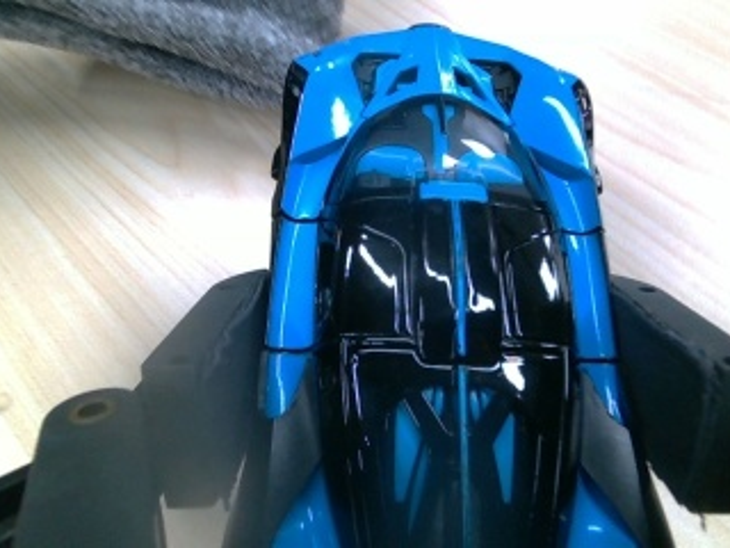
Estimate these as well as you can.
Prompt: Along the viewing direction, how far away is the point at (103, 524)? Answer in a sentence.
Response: The distance from the camera to the point at (103, 524) comes out to 4.6 centimetres.

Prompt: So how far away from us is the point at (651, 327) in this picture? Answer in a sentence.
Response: Relative to the camera, the point at (651, 327) sits at a depth of 7.3 centimetres.

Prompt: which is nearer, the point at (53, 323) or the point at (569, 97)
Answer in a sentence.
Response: Depth-wise, of the point at (53, 323) and the point at (569, 97), the nearer is the point at (569, 97).

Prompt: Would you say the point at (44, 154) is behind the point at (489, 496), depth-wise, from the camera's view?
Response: yes

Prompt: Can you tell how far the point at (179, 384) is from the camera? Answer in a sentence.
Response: Measured from the camera, the point at (179, 384) is 6.3 centimetres away.

